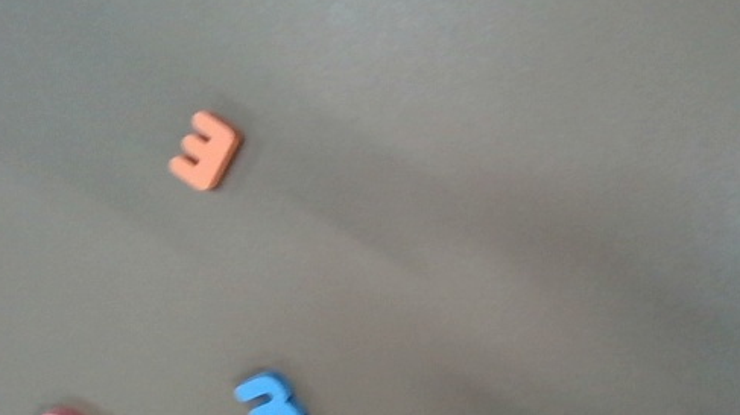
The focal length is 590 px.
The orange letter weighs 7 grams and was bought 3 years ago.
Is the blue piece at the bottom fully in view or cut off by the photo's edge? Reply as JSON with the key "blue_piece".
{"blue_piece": "cut off"}
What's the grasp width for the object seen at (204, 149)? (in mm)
23 mm
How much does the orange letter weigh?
The orange letter weighs 7 grams.
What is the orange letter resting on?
A plain grey surface
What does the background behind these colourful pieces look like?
It is a plain, smooth grey surface with some soft shadows across it.
